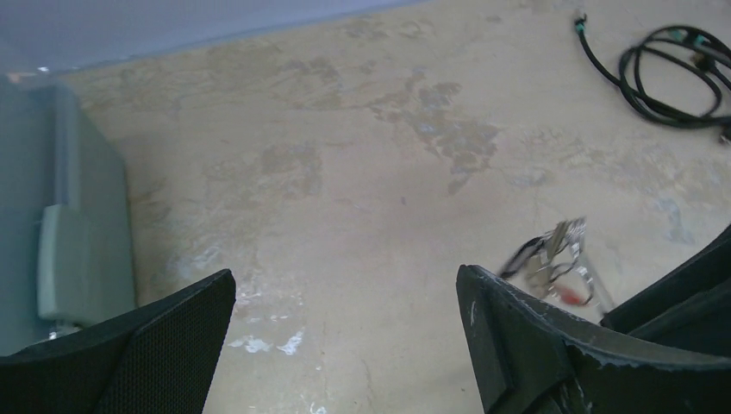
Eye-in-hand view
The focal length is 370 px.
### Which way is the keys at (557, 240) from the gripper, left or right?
That's right.

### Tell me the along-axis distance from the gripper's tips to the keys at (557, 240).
That'd be 15.9 cm.

